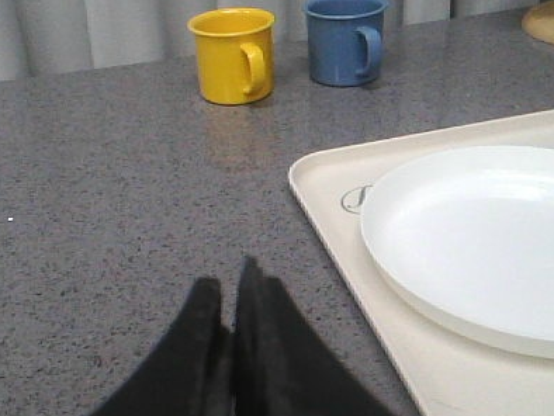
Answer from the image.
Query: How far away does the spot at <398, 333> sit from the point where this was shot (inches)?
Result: It's 13.7 in away.
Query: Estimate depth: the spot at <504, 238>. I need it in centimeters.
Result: The depth is 41.0 cm.
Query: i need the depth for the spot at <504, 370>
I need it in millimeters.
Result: Roughly 327 mm.
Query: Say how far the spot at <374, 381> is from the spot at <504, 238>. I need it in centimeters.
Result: 13.7 cm or so.
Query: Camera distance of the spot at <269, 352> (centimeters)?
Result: Depth: 9.1 cm.
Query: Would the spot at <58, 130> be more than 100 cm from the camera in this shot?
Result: No
